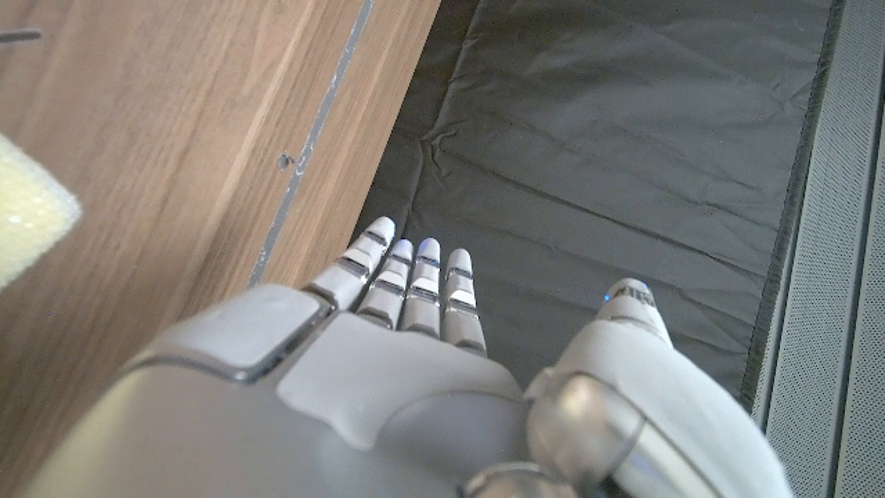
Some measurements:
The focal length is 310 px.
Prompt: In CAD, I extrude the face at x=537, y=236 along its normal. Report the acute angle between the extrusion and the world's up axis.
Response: 89 deg

